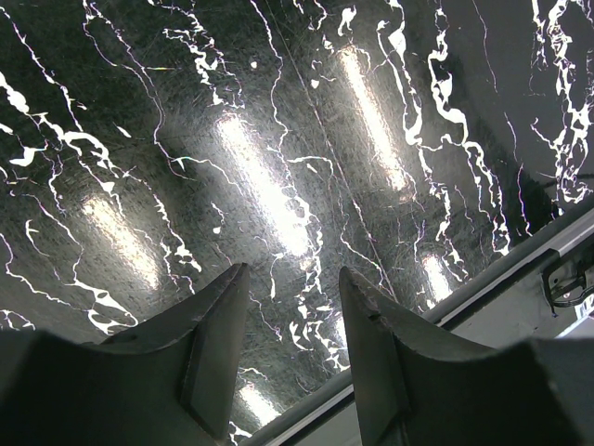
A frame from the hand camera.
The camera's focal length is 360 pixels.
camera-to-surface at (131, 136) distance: 247 millimeters.
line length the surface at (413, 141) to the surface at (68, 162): 271 millimeters.
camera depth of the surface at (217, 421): 100 millimeters.
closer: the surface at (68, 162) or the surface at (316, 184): The surface at (68, 162).
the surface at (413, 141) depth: 321 millimeters.
